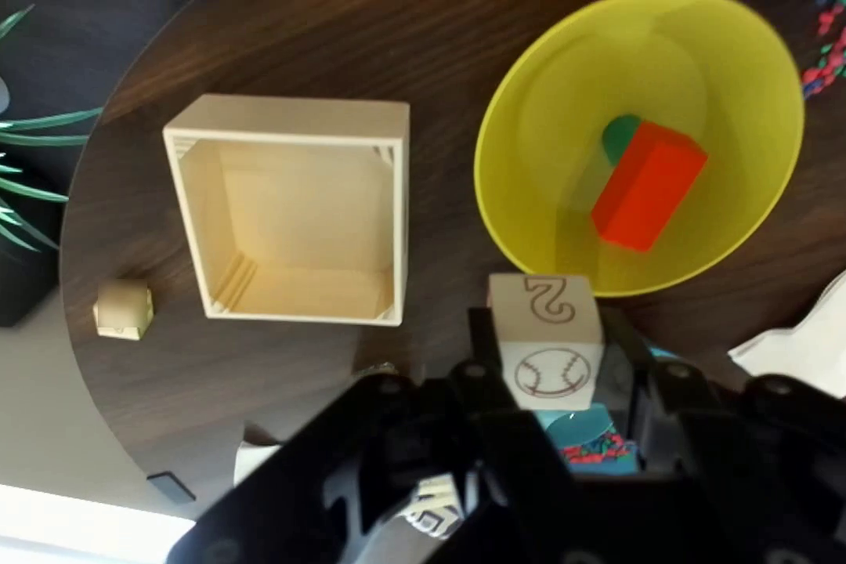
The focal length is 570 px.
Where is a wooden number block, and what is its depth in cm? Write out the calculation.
Pixel: (545, 314)
Edges: (546, 276), (546, 409)
Size in the image = 409 - 276 = 133 px
Actual size ≈ 3.8 cm
Distance = focal length · actual size / size in the image = 570 · 3.8 / 133 = 16.3 cm
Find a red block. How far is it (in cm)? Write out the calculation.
Pixel: (663, 159)
Edges: (615, 170), (677, 205)
Size in the image = √((677 - 615)² + (205 - 170)²) = 71 px
Actual size ≈ 3.7 cm
Distance = focal length · actual size / size in the image = 570 · 3.7 / 71 = 29.7 cm
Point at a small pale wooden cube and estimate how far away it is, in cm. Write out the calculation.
Pixel: (124, 306)
Edges: (123, 280), (123, 338)
Size in the image = 338 - 280 = 58 px
Actual size ≈ 4.6 cm
Distance = focal length · actual size / size in the image = 570 · 4.6 / 58 = 45.2 cm
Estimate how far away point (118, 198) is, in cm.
40.9
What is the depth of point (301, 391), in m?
0.52
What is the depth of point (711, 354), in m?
0.48
